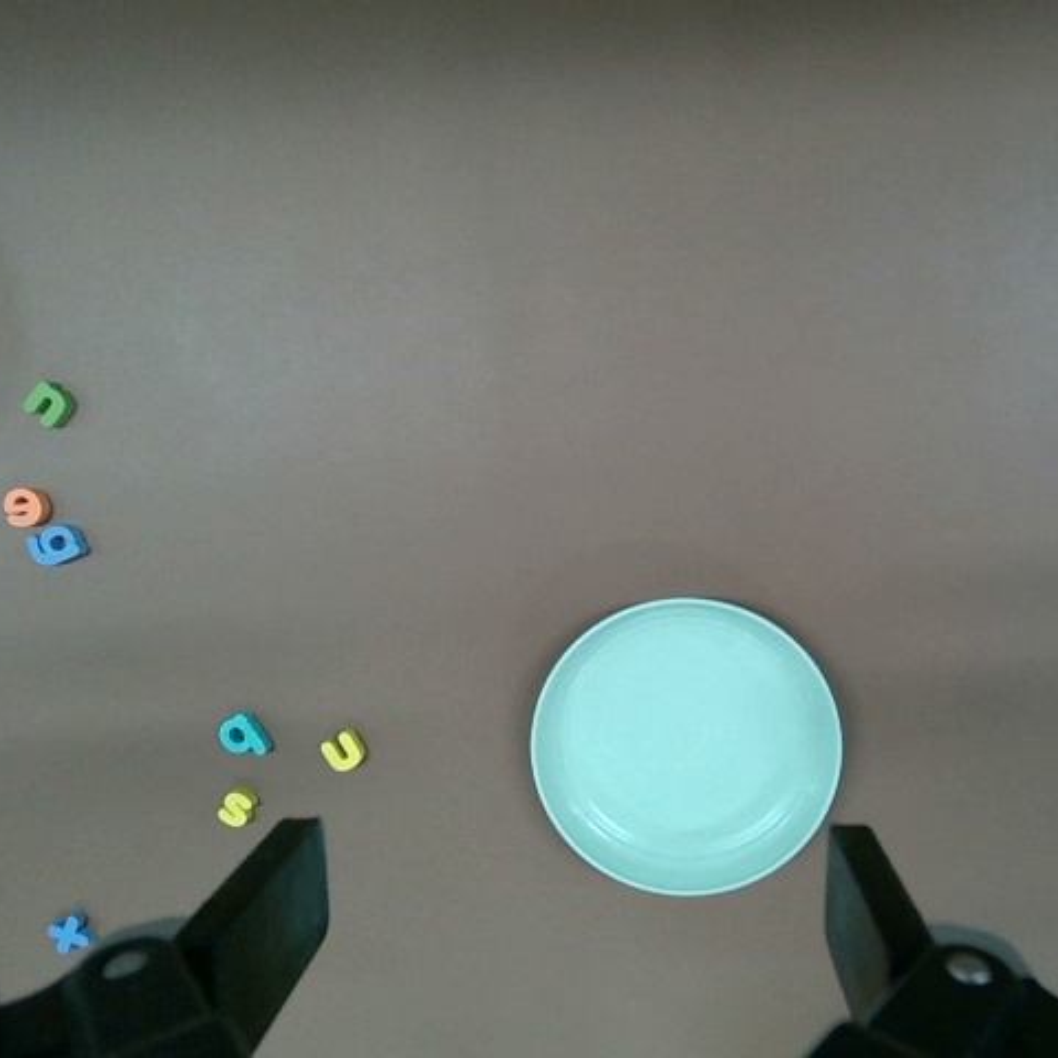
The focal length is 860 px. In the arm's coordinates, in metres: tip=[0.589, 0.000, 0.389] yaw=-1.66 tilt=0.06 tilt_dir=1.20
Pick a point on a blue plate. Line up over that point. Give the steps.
Blue plate: pixel (686, 726)
Where the gripper would land: (652, 564)
Offset right in the image ~ 0.022 m
Offset up in the image ~ -0.108 m
Image right, in the arm's axes = (cos(yaw), sin(yaw)) = (cos(-1.66), sin(-1.66)) = (-0.089, -0.996)
Image up, in the arm's axes = (-sin(yaw), cos(yaw)) = (0.996, -0.089)
Move = offset right * image right + offset up * image up = 0.022 * (-0.089, -0.996) + (-0.108) * (0.996, -0.089) = (-0.110, -0.012) m
Goal = tip + move = (0.589, 0.000) + (-0.110, -0.012) = (0.479, -0.012) m
Distance to move = sqrt((-0.110)**2 + (-0.012)**2) = 0.111 m
Already lined up (within 0.02 m)? 0.111 >= 0.02, so no
